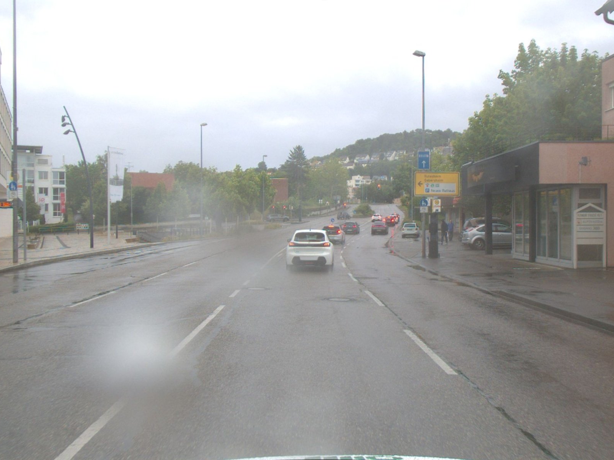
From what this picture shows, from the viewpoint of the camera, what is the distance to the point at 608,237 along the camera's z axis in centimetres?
2173

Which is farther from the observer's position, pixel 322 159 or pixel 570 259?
pixel 322 159

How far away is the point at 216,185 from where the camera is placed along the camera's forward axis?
60334mm

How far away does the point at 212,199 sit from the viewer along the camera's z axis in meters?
59.6

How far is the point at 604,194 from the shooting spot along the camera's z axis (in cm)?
2191

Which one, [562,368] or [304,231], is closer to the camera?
[562,368]

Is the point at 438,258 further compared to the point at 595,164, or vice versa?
the point at 438,258

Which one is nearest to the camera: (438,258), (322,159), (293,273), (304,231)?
(293,273)

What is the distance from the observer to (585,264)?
72.0 feet

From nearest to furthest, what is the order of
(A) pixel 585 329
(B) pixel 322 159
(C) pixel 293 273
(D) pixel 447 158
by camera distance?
(A) pixel 585 329, (C) pixel 293 273, (B) pixel 322 159, (D) pixel 447 158

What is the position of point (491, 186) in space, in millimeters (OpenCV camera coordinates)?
(9382, -2104, 31270)

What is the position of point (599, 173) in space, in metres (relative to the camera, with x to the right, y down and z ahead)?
(10.35, -1.91, 21.69)

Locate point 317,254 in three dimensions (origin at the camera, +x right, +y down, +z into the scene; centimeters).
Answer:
(38, 81, 2131)

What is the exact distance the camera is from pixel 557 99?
36.8 meters

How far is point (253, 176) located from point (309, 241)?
54.6 m

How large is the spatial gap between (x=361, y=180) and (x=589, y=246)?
42.6 ft

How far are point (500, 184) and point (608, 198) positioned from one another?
9586mm

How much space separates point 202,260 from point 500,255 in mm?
14359

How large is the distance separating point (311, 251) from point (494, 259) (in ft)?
33.5

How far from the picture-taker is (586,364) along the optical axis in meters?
7.13

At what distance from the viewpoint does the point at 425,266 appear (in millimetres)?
25206

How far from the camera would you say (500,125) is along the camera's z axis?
126ft

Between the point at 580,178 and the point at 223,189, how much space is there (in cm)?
4232
